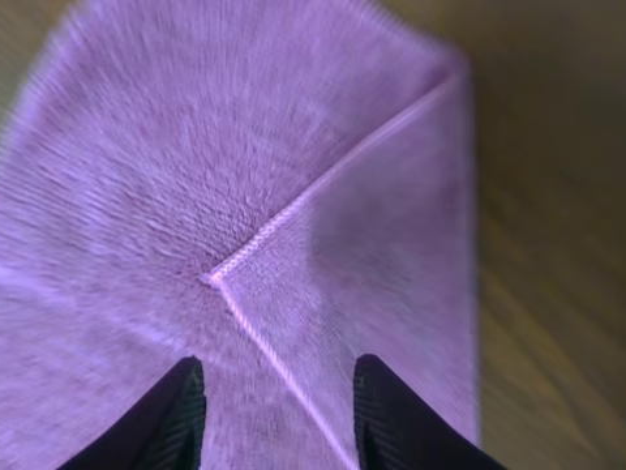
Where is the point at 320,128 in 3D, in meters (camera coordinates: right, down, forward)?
(0.003, -0.043, 0.173)

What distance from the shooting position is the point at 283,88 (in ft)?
0.549

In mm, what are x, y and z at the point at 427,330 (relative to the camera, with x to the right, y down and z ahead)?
(51, 43, 196)

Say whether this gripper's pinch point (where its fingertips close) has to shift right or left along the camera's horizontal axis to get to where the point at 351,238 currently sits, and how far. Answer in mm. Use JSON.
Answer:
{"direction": "right", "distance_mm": 25}

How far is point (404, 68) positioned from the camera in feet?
0.582

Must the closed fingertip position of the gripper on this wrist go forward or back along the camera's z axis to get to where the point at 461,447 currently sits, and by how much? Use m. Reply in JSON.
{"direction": "back", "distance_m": 0.036}

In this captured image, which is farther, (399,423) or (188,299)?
(188,299)

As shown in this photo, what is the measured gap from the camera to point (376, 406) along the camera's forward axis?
0.077 m

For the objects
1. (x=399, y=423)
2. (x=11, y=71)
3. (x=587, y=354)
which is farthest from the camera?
(x=587, y=354)

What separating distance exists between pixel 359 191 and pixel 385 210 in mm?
14

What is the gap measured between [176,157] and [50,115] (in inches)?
1.92

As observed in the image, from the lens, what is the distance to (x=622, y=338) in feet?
0.720

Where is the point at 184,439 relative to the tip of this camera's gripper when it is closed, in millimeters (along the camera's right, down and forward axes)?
(-15, 3, -18)

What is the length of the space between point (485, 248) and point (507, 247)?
0.036 feet

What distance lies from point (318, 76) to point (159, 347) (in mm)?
128

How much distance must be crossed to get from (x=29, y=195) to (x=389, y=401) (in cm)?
15.1

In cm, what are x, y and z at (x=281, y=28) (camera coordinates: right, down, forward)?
(-1.3, -8.1, 16.4)

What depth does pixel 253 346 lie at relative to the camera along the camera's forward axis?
0.179 m

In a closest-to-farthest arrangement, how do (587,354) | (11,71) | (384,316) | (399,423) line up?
(399,423)
(11,71)
(384,316)
(587,354)

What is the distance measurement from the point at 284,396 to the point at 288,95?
0.416ft

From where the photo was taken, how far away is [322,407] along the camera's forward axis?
18.9cm

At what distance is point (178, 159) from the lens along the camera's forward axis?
0.162m

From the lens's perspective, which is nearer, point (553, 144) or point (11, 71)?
point (11, 71)

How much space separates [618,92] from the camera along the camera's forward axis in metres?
0.200

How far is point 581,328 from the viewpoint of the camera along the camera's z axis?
0.214 meters

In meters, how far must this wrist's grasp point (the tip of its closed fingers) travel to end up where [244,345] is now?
0.086

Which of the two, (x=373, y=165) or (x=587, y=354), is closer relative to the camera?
(x=373, y=165)
